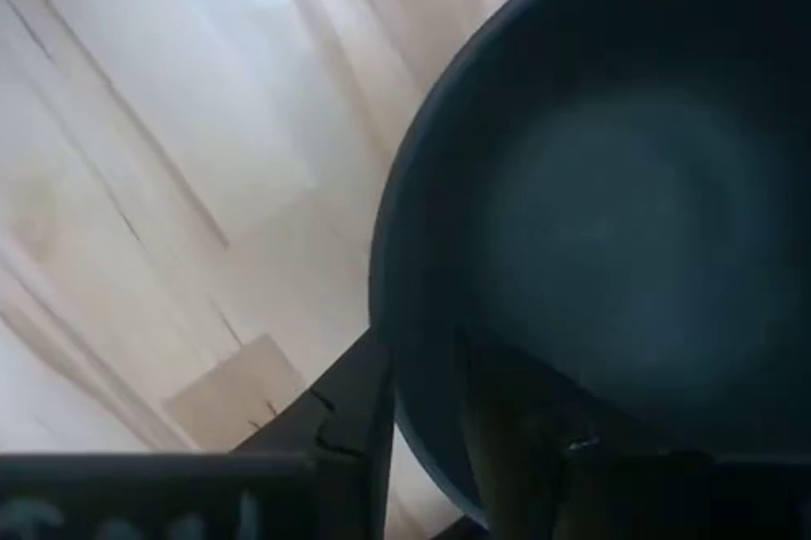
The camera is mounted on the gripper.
1. Distance the end effector must still advance to come level with the black bowl @ <632, 233>?
Roughly 5.0 centimeters.
2. Which way must you shift to be aligned with the black bowl @ <632, 233>: left or right?
That's right.
